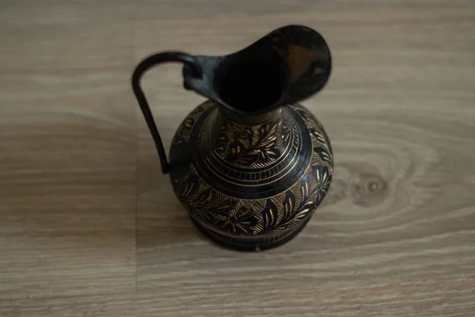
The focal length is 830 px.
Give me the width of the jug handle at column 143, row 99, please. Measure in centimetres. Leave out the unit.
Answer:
3
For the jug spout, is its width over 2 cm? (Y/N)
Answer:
Y
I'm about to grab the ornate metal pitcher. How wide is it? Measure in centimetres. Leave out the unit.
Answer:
10
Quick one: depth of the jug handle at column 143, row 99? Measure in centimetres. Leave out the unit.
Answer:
40
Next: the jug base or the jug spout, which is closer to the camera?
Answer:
jug spout
